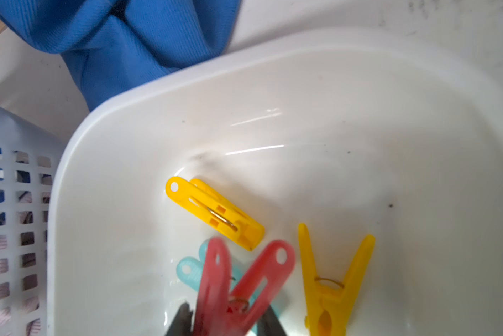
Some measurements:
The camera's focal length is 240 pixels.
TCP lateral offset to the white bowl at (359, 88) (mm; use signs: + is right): 42
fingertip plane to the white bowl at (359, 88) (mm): 15
